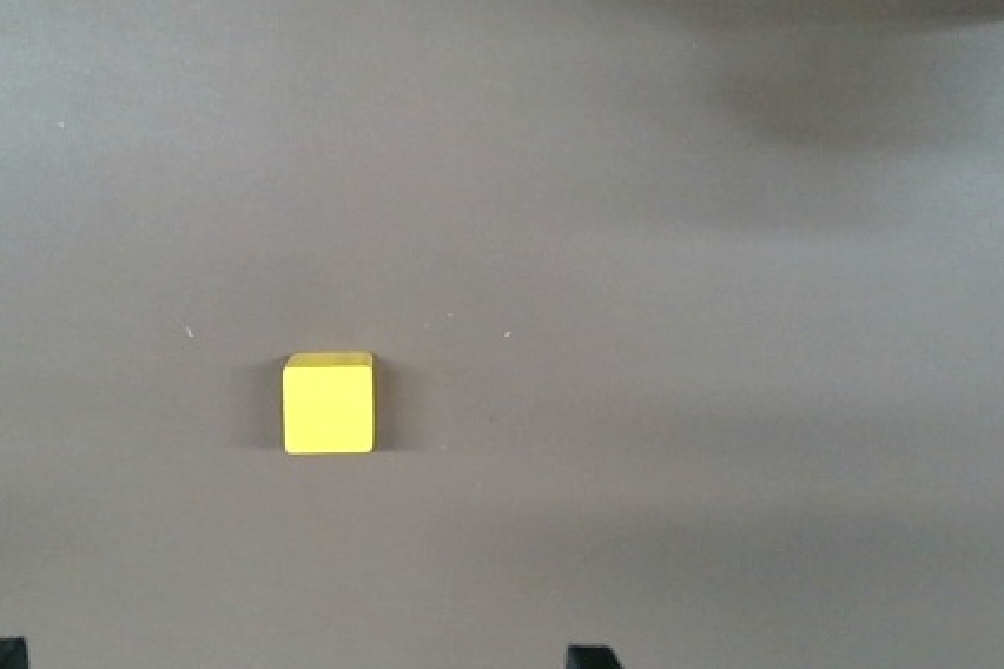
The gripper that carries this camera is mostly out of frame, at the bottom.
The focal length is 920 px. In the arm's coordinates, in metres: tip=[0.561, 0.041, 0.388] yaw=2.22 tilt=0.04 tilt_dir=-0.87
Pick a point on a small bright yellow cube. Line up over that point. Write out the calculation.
Small bright yellow cube: pixel (328, 403)
Spot straight below the gripper: (368, 369)
Offset right in the image ≈ -0.022 m
Offset up in the image ≈ -0.019 m
Image right, in the arm's axes = (cos(yaw), sin(yaw)) = (cos(2.22), sin(2.22)) = (-0.605, 0.797)
Image up, in the arm's axes = (-sin(yaw), cos(yaw)) = (-0.797, -0.605)
Move = offset right · image right + offset up · image up = -0.022 · (-0.605, 0.797) + (-0.019) · (-0.797, -0.605) = (0.028, -0.006) m
Goal = tip + move = (0.561, 0.041) + (0.028, -0.006) = (0.589, 0.035) m
Distance to move = √(0.028² + (-0.006)²) = 0.029 m
Already lined up (within 0.02 m)? 0.029 ≥ 0.02, so no
